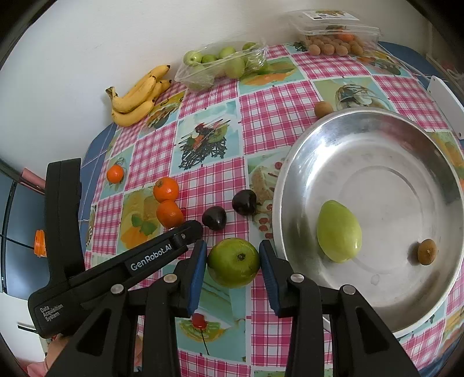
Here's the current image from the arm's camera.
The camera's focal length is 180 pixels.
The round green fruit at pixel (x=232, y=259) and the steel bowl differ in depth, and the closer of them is the round green fruit.
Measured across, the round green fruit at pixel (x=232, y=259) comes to 3cm.
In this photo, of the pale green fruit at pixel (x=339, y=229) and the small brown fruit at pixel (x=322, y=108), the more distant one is the small brown fruit.
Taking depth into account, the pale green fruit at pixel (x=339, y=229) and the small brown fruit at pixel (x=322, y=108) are 15cm apart.
